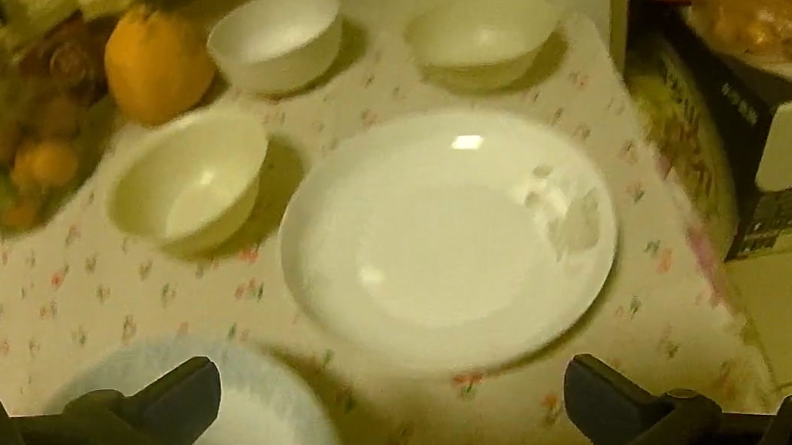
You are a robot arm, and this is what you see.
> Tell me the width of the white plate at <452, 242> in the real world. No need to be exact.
0.17m
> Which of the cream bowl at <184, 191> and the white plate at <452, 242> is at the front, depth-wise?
The white plate is closer.
